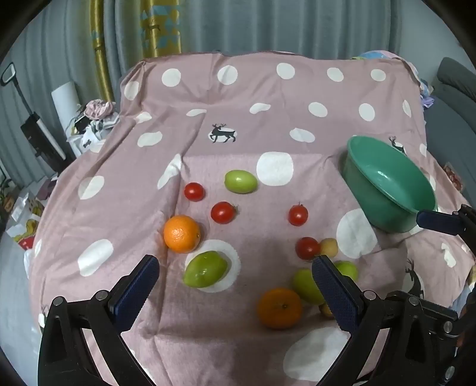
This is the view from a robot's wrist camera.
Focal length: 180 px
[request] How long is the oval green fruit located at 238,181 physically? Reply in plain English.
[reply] Roughly 5 cm.
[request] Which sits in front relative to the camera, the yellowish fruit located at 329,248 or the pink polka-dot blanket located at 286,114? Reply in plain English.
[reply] the yellowish fruit
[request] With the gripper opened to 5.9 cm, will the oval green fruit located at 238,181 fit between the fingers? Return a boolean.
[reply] true
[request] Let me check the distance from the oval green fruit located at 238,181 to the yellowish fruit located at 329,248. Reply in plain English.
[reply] I get 16 cm.
